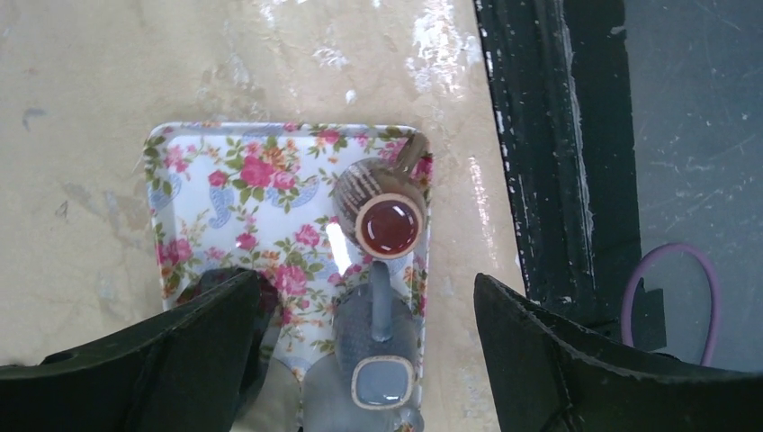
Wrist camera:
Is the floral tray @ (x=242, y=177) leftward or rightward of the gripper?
left
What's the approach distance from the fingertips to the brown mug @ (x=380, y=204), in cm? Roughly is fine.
around 8 cm
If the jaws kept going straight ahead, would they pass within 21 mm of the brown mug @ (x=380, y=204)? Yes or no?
no
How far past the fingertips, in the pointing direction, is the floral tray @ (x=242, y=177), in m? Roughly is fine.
around 0.14 m
